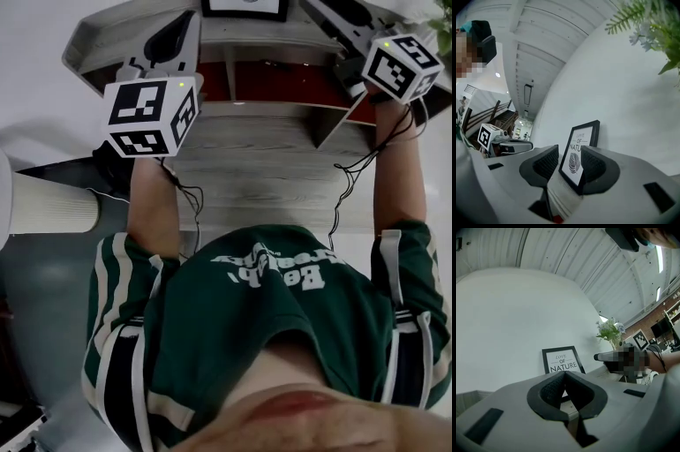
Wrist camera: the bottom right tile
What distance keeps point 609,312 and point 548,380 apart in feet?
6.480

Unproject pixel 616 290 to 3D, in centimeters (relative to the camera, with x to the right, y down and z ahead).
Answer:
(91.4, -90.2, 90.5)

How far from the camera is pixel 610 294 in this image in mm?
975

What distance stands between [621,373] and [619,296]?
1578 millimetres

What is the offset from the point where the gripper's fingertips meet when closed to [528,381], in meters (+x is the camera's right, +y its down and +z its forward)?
(-0.051, 0.000, -0.042)

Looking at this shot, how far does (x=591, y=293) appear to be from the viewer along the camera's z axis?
3.019 feet

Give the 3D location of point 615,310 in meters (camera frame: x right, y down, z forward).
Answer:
(1.269, -0.784, 1.460)

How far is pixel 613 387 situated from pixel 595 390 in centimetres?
2.1

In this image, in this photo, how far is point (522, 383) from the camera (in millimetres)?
62

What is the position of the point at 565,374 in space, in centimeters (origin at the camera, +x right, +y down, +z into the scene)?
(-0.4, 5.4, 9.7)

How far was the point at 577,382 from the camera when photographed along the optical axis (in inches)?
2.94

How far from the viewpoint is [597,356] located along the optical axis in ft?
0.724

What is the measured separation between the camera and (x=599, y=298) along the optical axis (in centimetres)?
104.3

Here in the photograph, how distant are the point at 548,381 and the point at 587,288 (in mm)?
1163

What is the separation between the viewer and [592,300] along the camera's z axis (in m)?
1.071

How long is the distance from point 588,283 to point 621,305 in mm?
1173

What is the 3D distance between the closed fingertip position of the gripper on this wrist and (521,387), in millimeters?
77

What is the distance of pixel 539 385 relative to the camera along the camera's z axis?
0.202 feet

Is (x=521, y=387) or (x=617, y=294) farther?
(x=617, y=294)

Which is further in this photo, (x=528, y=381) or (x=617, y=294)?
(x=617, y=294)

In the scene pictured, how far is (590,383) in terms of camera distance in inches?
2.63

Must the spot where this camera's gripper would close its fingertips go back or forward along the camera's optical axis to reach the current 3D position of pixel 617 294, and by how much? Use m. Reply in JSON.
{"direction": "forward", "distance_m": 0.871}

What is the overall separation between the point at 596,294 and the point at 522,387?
1345 mm
